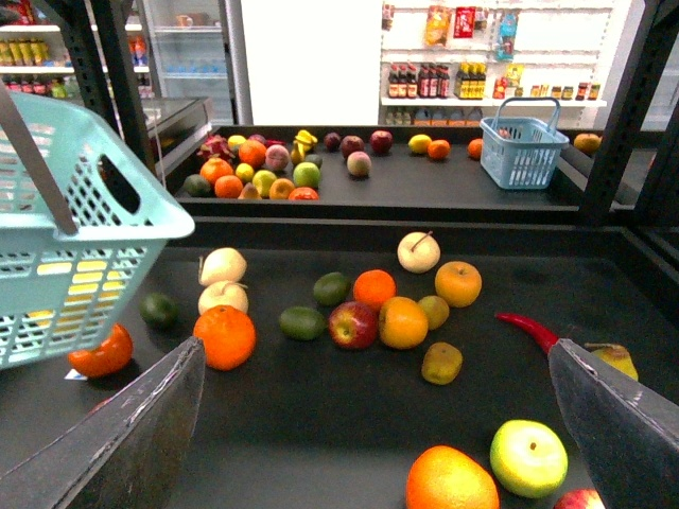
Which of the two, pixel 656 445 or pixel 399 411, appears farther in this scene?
pixel 399 411

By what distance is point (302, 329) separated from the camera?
2.335 feet

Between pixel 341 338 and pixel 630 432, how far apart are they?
61.8cm

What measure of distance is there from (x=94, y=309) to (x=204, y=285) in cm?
40.6

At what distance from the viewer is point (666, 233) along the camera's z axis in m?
0.959

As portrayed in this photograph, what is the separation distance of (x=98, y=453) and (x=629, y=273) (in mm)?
1060

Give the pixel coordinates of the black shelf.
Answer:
(319, 223)

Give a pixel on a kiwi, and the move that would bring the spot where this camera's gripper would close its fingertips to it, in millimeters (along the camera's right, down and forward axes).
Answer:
[432, 311], offset (155, 69, 645)

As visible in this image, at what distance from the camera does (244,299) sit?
2.460 ft

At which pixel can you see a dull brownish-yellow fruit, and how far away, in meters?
(442, 363), 0.634 meters

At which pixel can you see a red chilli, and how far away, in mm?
(540, 332), 722 mm

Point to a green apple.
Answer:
(526, 457)

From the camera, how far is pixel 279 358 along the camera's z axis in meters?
0.691

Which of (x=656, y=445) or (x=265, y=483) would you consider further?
(x=265, y=483)

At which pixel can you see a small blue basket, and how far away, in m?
(518, 152), 1.298 m

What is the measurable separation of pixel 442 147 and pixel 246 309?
1120 mm

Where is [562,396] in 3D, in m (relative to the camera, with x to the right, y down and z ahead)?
(0.050, 0.031, 0.095)

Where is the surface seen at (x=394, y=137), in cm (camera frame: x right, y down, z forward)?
(23.6, -53.1, 183.0)

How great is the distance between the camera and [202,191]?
4.152ft

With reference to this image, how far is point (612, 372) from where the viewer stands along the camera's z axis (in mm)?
84

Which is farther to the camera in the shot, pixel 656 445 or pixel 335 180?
pixel 335 180

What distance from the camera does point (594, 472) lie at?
8.4 cm

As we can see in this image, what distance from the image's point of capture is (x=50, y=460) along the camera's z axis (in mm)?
63
